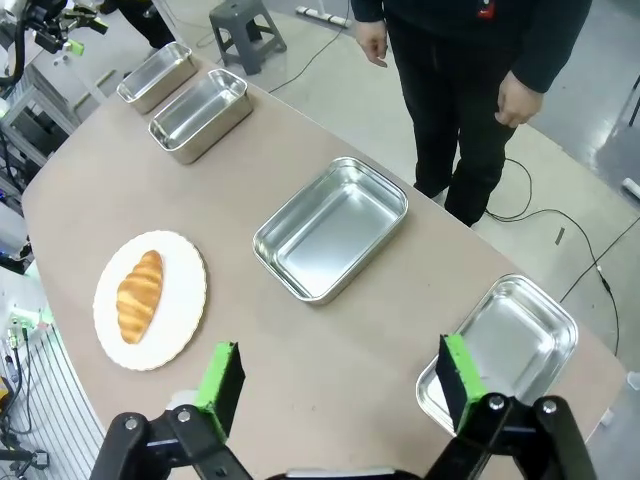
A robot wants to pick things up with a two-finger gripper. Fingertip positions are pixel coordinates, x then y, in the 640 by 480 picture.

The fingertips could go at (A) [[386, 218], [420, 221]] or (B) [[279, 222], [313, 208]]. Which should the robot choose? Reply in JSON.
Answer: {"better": "A", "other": "too_narrow"}

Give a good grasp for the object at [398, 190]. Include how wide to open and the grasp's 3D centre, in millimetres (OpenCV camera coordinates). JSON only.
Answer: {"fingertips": [[352, 255], [370, 283]], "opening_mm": 43, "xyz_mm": [50, 27, 441]}

